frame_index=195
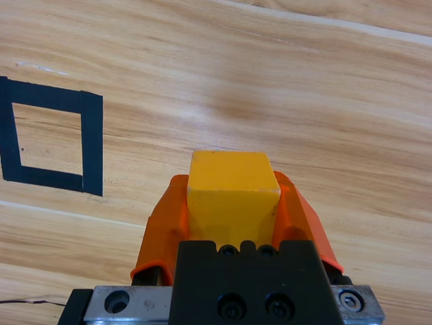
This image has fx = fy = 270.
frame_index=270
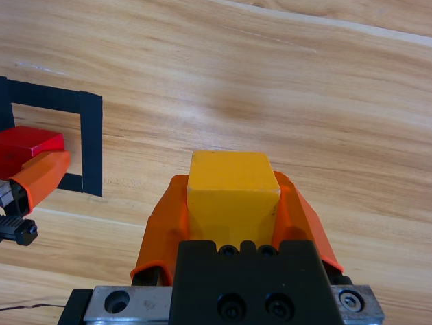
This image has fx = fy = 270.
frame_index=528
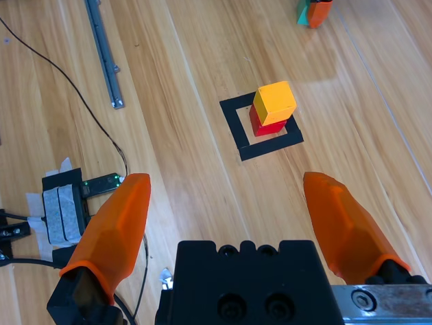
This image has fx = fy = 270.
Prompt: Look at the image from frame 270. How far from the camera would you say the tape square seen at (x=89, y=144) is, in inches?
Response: 9.8

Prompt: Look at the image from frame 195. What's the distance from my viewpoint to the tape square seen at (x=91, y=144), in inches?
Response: 9.9

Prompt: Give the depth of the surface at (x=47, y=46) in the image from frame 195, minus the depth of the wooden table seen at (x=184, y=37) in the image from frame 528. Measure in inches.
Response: -9.2

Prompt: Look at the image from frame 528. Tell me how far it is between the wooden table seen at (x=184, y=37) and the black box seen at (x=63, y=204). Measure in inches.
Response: 12.5

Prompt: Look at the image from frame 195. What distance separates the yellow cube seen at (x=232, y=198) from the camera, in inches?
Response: 4.6

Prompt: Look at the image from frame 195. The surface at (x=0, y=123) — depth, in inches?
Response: 9.7

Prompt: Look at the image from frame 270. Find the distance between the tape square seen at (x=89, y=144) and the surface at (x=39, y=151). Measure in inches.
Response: 1.8

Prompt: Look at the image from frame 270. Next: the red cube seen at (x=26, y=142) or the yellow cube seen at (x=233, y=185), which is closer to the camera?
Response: yellow cube

